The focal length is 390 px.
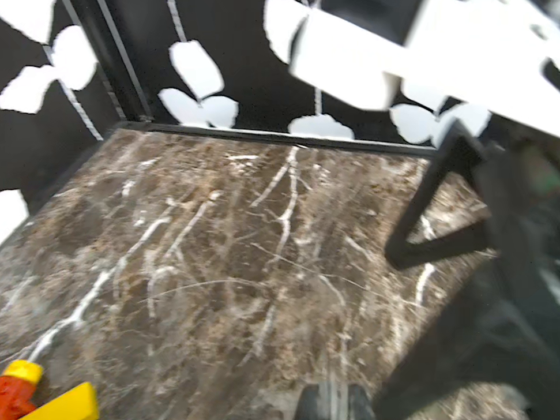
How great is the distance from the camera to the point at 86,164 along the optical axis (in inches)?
23.47

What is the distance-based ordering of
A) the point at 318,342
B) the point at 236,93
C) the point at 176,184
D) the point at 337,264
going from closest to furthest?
the point at 318,342
the point at 337,264
the point at 176,184
the point at 236,93

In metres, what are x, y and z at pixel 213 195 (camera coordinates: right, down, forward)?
(-0.080, -0.019, 0.507)

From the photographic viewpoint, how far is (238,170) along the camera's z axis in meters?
0.53

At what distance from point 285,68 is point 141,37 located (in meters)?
0.23

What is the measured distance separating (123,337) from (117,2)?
45.0cm

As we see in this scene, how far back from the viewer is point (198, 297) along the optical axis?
1.355 feet

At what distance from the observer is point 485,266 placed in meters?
0.08

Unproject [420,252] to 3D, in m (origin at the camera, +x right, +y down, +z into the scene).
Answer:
(0.074, 0.021, 0.195)

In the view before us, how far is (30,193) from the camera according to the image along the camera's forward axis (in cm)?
57.0

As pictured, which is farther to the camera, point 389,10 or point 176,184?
point 176,184

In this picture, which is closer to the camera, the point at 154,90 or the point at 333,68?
the point at 333,68

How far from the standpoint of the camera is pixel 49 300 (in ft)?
1.46

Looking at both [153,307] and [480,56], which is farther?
[153,307]

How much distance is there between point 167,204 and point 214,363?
0.21 metres

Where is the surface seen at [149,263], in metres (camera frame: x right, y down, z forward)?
(-0.138, 0.052, 0.454)

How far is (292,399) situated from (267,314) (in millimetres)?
78

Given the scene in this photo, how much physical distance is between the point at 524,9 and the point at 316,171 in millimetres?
408

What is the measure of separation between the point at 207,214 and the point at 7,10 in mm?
337

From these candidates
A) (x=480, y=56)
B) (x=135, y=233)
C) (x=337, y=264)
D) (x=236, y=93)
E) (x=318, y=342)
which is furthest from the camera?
(x=236, y=93)

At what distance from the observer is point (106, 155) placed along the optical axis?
1.978 feet

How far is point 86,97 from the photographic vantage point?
0.63 meters

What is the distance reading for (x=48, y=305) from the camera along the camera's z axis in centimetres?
44.1
